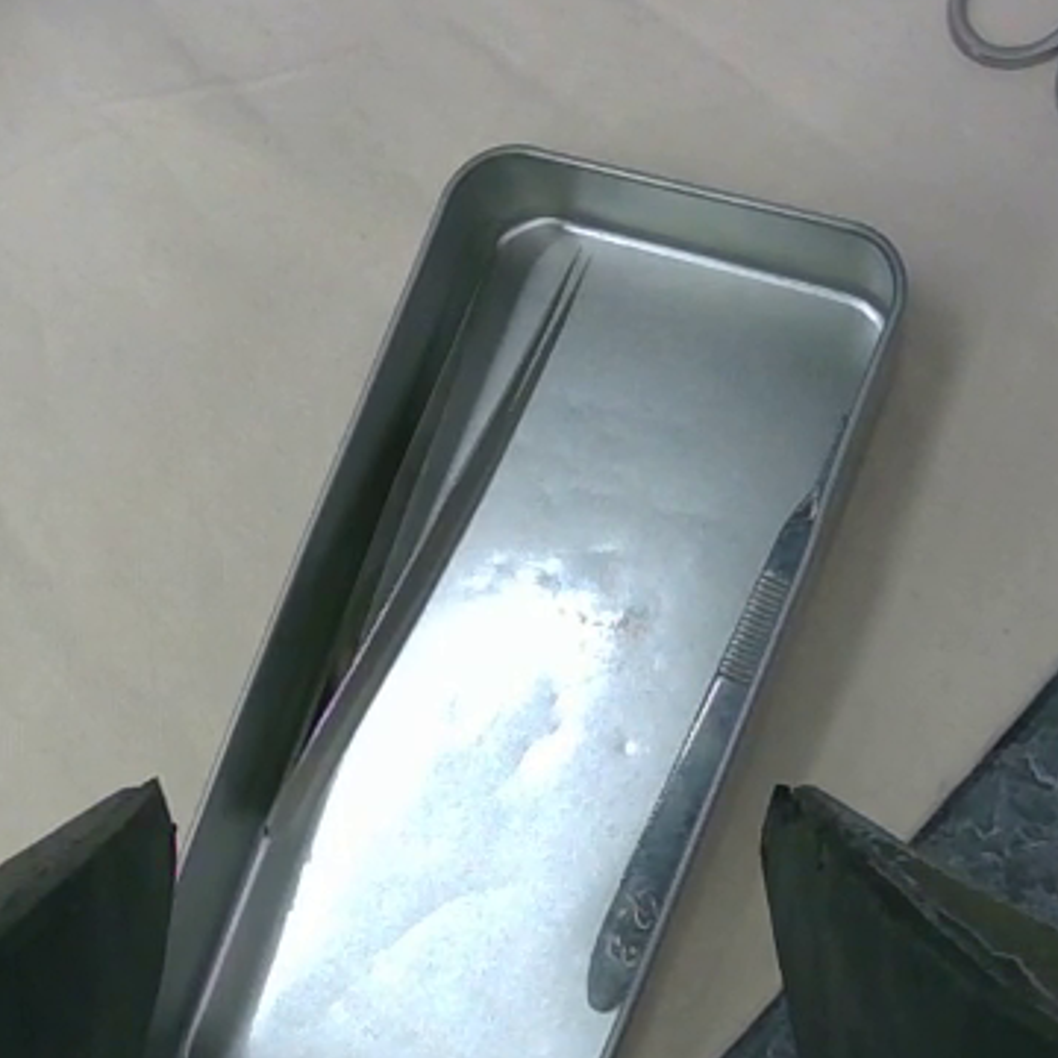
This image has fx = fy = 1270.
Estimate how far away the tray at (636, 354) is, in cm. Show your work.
Physical size ≈ 9.1 cm
Edges: (270, 630), (710, 798)
Size in the image = sqrt((710 - 270)^2 + (798 - 630)^2) = 471 px
Distance = focal length * physical size / size in the image = 1270 * 9.1 / 471 = 24.5 cm
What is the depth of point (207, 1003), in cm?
26.1
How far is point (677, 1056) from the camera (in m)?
0.234
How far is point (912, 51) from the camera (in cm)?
24.5
